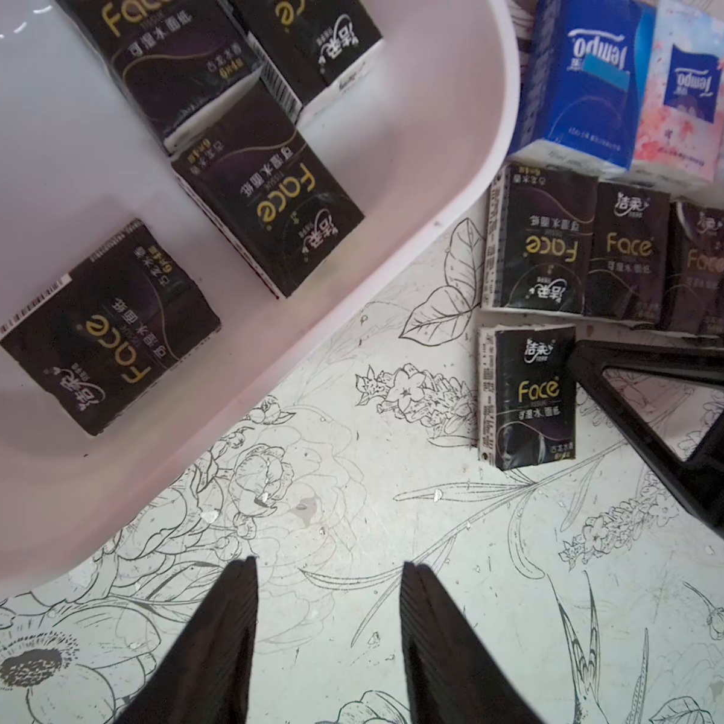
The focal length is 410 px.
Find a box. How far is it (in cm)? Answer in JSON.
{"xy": [541, 207], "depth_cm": 18.5}
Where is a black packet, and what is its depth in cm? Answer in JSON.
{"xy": [123, 315], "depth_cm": 14.6}
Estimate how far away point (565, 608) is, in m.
0.23
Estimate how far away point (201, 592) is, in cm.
18.6
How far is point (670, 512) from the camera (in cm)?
24.6
